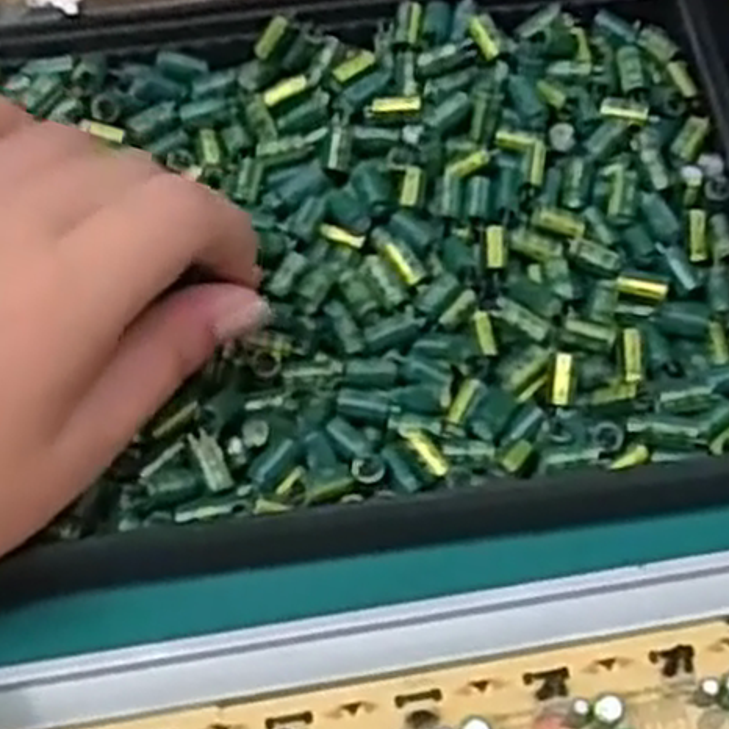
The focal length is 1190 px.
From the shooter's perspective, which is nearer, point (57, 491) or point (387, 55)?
point (57, 491)

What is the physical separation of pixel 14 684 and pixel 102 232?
12.8cm

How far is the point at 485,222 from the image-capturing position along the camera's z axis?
35.0 centimetres

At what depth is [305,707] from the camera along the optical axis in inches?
12.34

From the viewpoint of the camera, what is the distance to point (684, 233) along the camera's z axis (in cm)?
34.3

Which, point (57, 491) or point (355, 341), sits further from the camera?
point (355, 341)

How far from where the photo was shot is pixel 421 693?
315 millimetres

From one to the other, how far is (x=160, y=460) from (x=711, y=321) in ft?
0.521

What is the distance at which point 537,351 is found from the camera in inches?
12.82

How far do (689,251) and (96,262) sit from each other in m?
0.174

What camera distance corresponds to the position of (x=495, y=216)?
1.145 ft

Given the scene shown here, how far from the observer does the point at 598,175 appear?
0.352 m

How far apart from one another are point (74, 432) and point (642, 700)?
164mm

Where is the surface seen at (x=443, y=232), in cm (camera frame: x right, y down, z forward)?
(2.3, -3.9, 35.0)

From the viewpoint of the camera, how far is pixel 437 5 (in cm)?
37.0

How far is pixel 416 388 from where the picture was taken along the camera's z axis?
31.9cm

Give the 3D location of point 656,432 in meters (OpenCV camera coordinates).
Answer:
(0.076, 0.018, 0.306)

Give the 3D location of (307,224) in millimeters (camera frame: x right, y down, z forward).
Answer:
(-17, -41, 350)

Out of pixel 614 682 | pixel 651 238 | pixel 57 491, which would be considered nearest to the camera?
pixel 57 491

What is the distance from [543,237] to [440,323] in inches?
1.53

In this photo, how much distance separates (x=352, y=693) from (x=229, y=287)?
11.5 centimetres

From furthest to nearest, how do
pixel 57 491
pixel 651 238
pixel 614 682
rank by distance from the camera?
pixel 651 238 → pixel 614 682 → pixel 57 491

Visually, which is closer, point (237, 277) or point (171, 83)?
point (237, 277)
